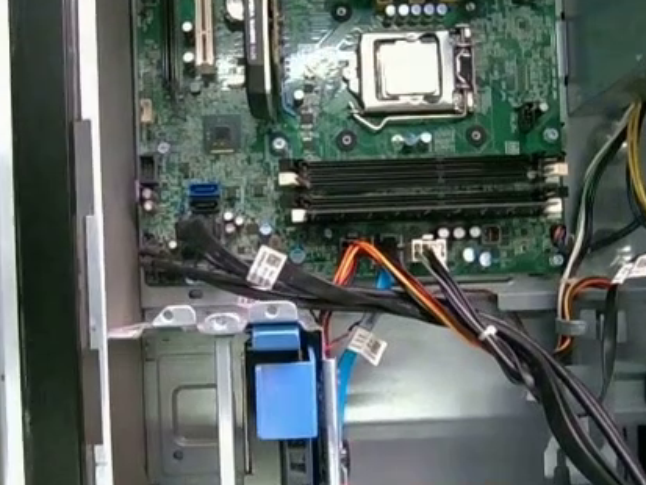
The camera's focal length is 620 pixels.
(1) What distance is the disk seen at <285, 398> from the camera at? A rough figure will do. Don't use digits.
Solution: Twenty-one centimetres.
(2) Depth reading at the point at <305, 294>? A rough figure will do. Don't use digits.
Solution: Twenty-nine centimetres.
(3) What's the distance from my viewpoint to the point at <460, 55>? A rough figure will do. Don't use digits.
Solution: Thirty-seven centimetres.
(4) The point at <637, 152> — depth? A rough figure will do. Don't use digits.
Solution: Thirty-five centimetres.
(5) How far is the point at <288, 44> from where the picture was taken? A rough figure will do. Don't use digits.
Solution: Thirty-seven centimetres.
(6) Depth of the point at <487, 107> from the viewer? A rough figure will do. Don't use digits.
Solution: Thirty-seven centimetres.
